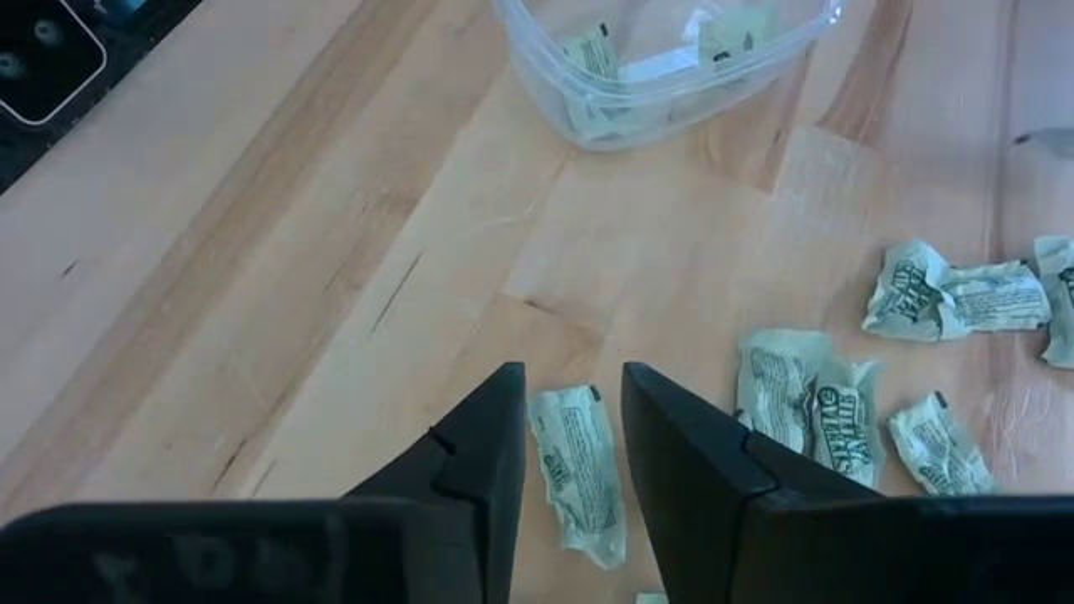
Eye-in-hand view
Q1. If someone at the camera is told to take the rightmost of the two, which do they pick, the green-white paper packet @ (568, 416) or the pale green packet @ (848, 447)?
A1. The pale green packet

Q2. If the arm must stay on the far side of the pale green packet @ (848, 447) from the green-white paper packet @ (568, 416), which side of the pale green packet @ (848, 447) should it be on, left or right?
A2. Right

